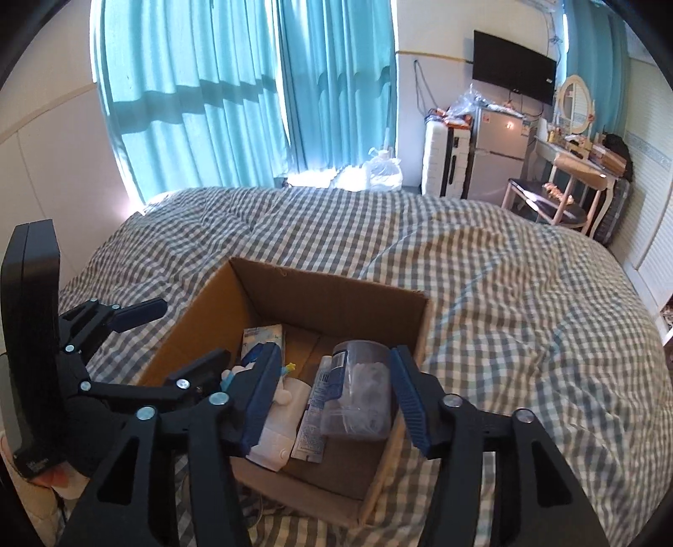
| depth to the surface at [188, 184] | 1053 millimetres |
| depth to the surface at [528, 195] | 1090 millimetres |
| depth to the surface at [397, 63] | 1391 millimetres |
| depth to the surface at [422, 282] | 354 millimetres |
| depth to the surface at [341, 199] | 523 millimetres |
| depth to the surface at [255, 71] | 1268 millimetres |
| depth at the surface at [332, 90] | 1692 millimetres |
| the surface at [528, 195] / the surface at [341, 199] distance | 1237 millimetres |
